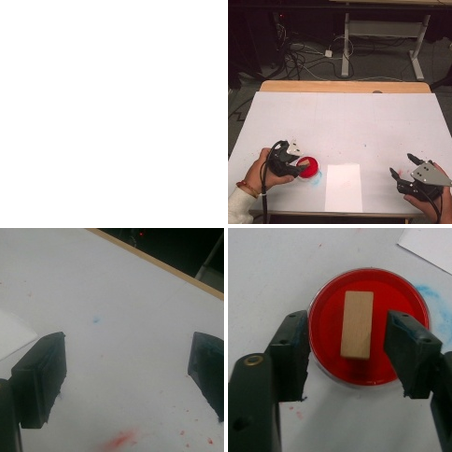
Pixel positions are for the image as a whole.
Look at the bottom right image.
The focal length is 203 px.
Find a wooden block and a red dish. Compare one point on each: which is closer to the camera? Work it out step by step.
Wooden block: pixel (357, 324), depth: about 10.4 cm
Red dish: pixel (325, 321), depth: about 13.1 cm
Compare the depths: 10.4 < 13.1
Closer: wooden block
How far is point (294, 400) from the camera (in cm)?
8.3
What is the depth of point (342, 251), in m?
0.153
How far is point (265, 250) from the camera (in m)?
0.161
